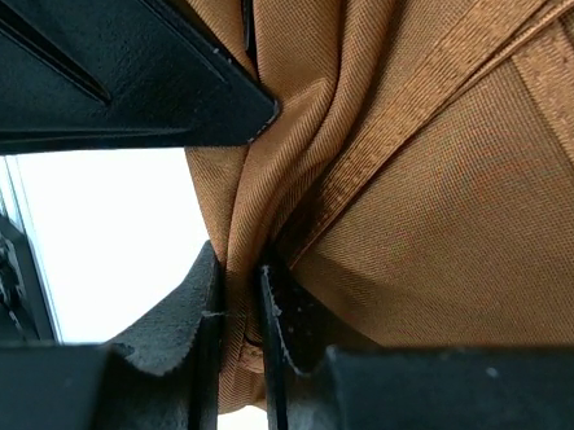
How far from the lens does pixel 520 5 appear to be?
89 millimetres

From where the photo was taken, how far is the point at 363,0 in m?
0.102

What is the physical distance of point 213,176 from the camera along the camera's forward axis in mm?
128

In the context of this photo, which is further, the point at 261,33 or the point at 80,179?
the point at 80,179

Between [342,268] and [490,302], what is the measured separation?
0.036m

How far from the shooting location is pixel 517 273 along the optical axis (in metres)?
0.112

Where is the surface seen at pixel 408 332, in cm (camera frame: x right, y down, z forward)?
(3.1, 2.9, 13.3)

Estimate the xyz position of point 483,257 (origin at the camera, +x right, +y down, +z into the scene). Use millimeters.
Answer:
(43, 9, 115)

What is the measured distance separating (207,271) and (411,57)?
0.214ft

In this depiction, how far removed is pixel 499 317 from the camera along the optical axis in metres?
0.119

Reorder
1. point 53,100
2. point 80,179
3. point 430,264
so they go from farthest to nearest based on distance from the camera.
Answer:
point 80,179, point 430,264, point 53,100

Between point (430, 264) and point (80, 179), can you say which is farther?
point (80, 179)

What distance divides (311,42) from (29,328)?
0.347 metres

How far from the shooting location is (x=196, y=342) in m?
0.078

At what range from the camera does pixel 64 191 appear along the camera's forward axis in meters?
0.260

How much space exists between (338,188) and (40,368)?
9.9cm

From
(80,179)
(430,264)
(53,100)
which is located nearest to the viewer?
(53,100)

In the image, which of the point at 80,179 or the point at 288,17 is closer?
the point at 288,17

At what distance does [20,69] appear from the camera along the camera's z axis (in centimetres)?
9.3

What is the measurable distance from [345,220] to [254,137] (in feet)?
0.105

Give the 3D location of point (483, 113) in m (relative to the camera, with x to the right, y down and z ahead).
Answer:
(0.038, -0.020, 0.101)

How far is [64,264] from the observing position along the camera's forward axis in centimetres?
30.5

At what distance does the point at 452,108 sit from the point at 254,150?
4.6cm
